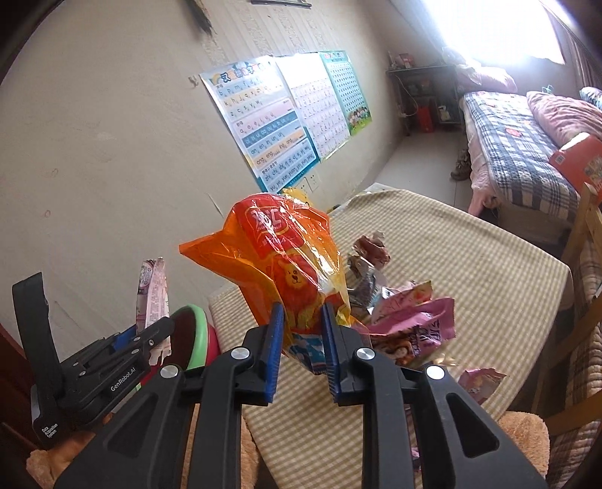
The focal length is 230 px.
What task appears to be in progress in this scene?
Discarded wrappers and packets are apparently being cleared from a table with grippers.
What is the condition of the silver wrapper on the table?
Crumpled
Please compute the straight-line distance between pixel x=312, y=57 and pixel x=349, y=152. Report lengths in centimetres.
approx. 63.0 cm
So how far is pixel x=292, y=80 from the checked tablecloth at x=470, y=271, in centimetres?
approx. 105.4 cm
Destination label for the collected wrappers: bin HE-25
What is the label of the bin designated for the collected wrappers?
HE-25
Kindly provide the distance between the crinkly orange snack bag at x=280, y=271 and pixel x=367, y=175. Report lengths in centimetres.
approx. 152.1 cm
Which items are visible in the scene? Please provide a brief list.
Grippers, packets, wrappers, table, wall charts, bed, chair
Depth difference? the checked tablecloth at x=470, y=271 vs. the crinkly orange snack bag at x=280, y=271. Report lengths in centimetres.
approx. 17.1 cm
